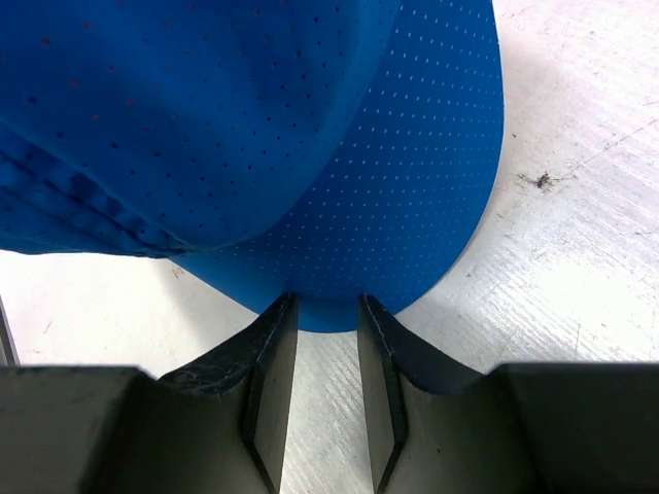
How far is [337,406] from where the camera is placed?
16.9cm

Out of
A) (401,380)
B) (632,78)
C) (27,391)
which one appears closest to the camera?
(27,391)

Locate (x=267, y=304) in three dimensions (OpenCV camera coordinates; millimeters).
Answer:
(-24, 23, 161)

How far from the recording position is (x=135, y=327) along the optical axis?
0.234 metres

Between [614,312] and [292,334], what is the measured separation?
10.9 cm

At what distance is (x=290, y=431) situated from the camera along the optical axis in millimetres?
175

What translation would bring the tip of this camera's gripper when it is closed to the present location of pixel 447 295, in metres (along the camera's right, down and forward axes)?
(0.051, 0.001, 0.012)

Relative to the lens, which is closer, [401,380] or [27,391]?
[27,391]

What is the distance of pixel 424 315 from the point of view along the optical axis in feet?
0.534

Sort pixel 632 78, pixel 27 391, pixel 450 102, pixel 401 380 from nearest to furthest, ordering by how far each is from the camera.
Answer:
pixel 27 391 → pixel 401 380 → pixel 450 102 → pixel 632 78

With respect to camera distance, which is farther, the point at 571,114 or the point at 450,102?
the point at 571,114

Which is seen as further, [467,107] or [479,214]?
[479,214]

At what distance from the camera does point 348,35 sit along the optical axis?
3.38 inches

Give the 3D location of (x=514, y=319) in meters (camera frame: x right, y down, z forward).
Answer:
(0.068, 0.027, 0.148)

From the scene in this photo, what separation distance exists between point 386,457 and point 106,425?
0.054m

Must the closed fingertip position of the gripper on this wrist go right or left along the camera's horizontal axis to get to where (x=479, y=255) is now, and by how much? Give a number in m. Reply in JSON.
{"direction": "right", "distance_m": 0.063}

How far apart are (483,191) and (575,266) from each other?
0.136 feet

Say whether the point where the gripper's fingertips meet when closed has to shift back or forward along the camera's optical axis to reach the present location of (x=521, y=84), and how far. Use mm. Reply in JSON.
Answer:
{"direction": "forward", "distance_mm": 22}

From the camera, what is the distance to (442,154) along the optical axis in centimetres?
13.5

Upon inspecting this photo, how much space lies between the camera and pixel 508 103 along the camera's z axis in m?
0.171

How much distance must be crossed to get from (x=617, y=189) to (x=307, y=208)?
0.373ft

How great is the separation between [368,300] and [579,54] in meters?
0.135

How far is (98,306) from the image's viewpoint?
10.00 inches

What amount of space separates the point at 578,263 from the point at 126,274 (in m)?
0.240

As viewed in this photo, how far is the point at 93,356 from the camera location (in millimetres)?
244

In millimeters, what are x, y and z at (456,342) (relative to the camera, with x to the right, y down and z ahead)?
(49, 37, 155)

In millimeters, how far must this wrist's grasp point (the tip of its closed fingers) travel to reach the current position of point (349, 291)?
13
